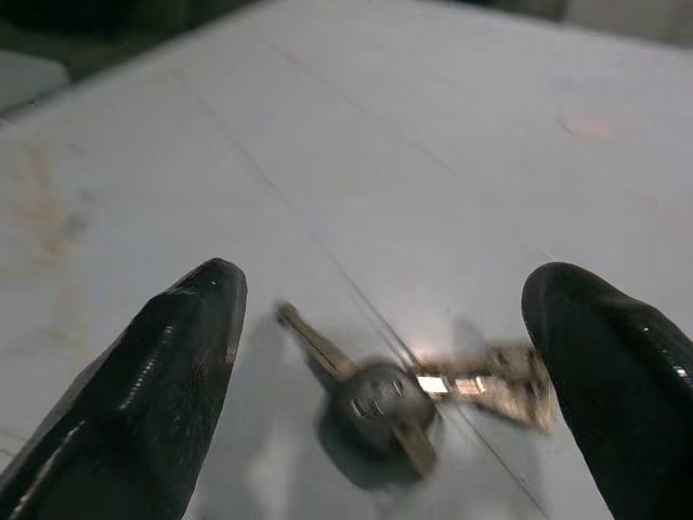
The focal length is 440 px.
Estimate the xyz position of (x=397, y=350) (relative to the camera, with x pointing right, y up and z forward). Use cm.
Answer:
(2.1, -3.6, 16.5)

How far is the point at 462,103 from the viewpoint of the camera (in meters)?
0.37

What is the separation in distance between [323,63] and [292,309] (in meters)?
0.31

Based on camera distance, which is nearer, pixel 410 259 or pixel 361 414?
pixel 361 414

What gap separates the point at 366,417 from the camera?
135 millimetres

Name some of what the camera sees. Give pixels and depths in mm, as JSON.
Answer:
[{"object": "keys", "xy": [418, 394], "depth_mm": 144}]

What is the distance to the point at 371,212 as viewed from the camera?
0.766ft

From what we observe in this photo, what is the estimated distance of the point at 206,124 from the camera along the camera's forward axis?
0.958 feet

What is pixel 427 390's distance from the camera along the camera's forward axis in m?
0.15

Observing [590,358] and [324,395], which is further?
[324,395]

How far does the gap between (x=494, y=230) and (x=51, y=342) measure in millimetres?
203

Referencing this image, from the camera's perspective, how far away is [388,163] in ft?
0.91

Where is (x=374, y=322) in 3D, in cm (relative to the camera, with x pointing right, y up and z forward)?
(1.2, -2.7, 17.6)

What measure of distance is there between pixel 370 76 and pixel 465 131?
0.12 metres

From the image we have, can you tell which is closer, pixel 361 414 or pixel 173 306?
pixel 173 306

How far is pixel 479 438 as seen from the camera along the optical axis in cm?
14.0

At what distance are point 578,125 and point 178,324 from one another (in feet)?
1.25

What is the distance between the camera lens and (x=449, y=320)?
180mm
